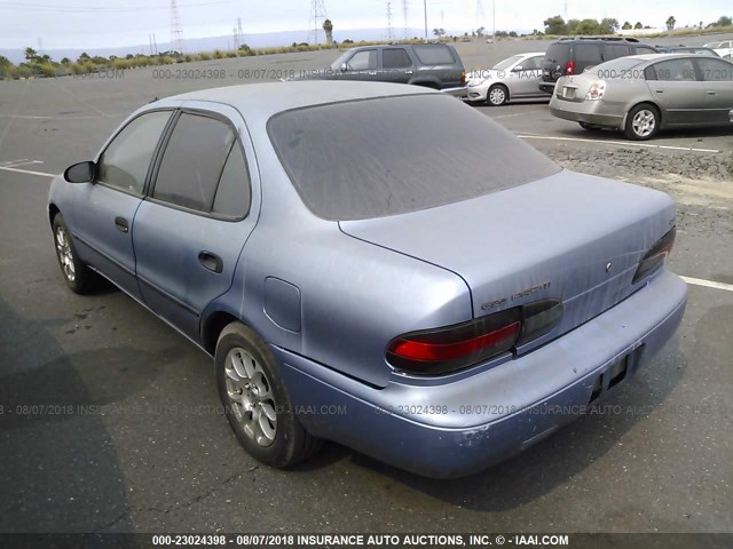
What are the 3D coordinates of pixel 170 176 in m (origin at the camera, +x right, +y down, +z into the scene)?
(-1.06, -0.53, 3.42)

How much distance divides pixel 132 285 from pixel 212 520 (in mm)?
1741

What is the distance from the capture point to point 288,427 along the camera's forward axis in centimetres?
268

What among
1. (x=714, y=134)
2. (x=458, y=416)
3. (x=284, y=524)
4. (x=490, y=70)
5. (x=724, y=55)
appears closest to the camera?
(x=458, y=416)

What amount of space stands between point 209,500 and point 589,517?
1578 mm

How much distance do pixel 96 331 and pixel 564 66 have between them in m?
14.7

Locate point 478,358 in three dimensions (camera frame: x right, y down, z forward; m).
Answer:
(0.39, 0.30, 2.23)

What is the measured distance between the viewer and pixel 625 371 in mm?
2717

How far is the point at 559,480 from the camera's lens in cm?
277

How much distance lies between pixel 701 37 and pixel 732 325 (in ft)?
181

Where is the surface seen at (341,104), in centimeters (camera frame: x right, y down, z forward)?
(-12, -85, 317)

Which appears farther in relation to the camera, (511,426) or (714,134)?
(714,134)

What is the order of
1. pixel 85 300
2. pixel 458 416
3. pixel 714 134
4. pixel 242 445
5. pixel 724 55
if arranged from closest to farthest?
1. pixel 458 416
2. pixel 242 445
3. pixel 85 300
4. pixel 714 134
5. pixel 724 55

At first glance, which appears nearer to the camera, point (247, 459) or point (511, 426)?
point (511, 426)

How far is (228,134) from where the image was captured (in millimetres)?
3062

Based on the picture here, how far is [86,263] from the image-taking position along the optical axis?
4.64m

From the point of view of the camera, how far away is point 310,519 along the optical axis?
259cm

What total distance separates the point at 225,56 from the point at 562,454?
56703 millimetres

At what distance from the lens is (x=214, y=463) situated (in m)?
2.96

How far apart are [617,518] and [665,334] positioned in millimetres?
876

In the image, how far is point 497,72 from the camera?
1736cm

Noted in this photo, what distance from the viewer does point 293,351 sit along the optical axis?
2508 mm

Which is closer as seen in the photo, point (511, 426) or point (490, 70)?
point (511, 426)
